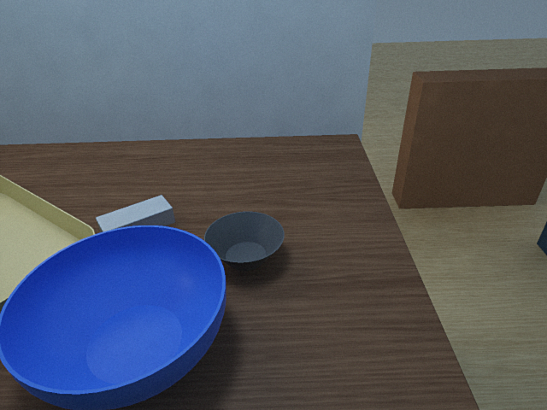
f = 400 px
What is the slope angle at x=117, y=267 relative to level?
53 deg
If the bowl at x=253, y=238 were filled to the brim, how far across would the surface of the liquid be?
115 millimetres
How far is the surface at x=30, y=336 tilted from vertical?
29 deg
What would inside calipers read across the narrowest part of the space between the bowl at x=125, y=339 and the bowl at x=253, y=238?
27 millimetres
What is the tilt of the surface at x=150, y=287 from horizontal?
35 deg
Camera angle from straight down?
55 deg
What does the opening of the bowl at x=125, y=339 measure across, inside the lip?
231 millimetres
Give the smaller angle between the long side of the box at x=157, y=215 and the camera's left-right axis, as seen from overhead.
34 deg
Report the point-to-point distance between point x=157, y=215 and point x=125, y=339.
228 millimetres
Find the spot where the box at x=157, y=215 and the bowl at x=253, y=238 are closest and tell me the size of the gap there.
100 millimetres
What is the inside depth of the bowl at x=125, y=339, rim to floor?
88 millimetres
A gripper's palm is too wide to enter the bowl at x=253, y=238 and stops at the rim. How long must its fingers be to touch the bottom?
40 millimetres
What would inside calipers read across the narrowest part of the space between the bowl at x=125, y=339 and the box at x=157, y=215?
93 millimetres
